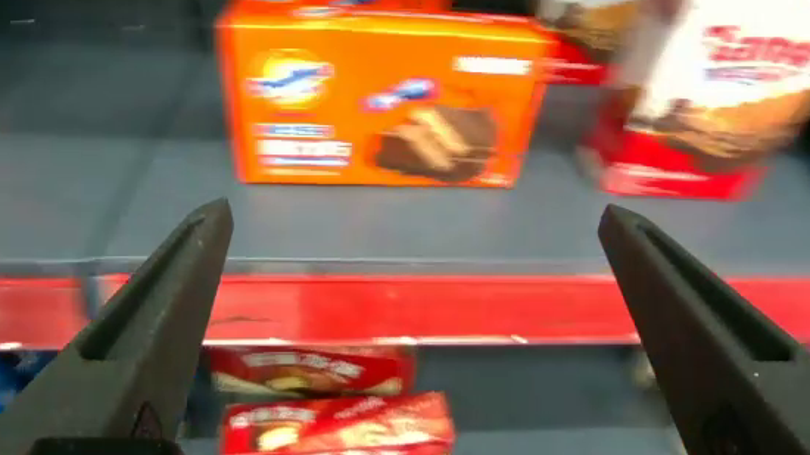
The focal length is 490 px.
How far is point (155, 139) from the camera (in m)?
0.35
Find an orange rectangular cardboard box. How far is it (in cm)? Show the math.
Position in the image: (385, 97)
Edges: (226, 93), (539, 99)
Size in the image = √((539 - 226)² + (99 - 93)²) = 313 px
Actual size ≈ 19.1 cm
Depth = focal length · actual size / size in the image = 490 · 19.1 / 313 = 29.9 cm
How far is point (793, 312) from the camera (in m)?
0.31
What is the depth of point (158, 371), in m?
0.08
